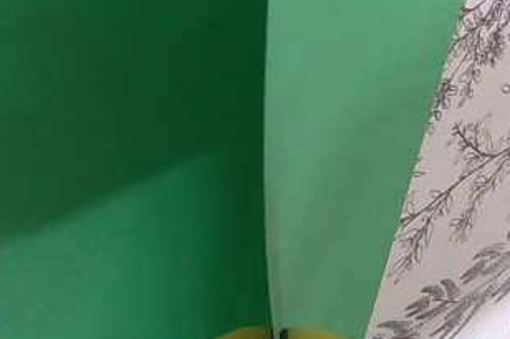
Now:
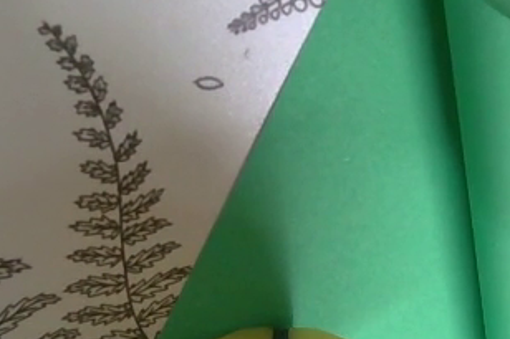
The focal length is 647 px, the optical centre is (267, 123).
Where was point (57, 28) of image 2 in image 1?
out of view
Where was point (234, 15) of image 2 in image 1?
out of view
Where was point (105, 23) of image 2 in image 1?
out of view
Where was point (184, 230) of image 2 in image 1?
out of view
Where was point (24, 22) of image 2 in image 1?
out of view
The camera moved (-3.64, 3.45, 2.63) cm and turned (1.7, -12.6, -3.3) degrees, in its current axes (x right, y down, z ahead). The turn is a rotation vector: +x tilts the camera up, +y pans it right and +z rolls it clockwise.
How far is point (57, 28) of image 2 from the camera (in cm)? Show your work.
In image 1: out of view, so can't triangulate
Depth ≈ 6.3 cm
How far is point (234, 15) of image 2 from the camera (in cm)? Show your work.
In image 1: out of view, so can't triangulate
Depth ≈ 7.0 cm
